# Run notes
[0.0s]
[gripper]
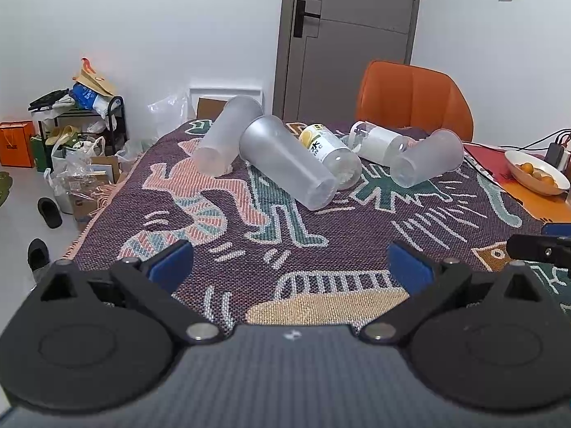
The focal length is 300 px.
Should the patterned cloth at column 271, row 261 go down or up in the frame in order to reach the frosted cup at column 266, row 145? up
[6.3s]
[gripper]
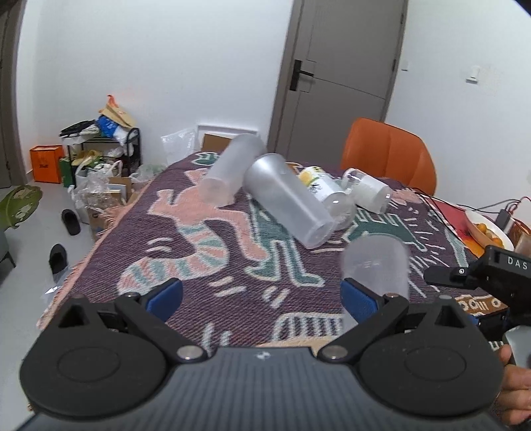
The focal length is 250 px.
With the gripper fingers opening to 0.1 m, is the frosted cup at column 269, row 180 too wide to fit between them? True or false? False.
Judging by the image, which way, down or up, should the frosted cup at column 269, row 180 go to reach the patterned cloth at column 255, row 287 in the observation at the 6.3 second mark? down
